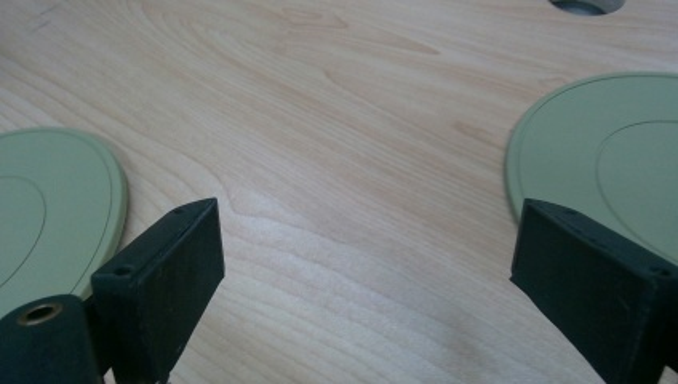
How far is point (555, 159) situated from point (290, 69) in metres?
0.167

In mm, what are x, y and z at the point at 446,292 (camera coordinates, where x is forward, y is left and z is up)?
(146, -46, -42)

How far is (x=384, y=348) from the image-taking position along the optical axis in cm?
13.7

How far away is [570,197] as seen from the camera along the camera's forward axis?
157 mm

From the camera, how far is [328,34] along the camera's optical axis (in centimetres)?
25.2

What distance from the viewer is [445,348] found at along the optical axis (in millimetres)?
134

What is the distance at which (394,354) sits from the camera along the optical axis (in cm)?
13.5

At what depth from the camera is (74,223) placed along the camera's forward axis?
174 mm

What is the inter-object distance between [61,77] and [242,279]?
0.228m

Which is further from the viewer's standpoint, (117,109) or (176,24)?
(176,24)

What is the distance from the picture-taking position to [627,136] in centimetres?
17.2

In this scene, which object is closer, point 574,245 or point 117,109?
point 574,245

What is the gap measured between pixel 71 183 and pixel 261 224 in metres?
0.110

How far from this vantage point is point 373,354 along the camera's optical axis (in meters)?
0.136

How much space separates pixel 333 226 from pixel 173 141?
11.6cm

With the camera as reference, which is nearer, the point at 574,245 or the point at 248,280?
the point at 574,245

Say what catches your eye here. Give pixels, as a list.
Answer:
- grommet [589, 4]

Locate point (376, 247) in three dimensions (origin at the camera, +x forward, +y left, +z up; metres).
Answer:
(0.160, -0.018, -0.026)
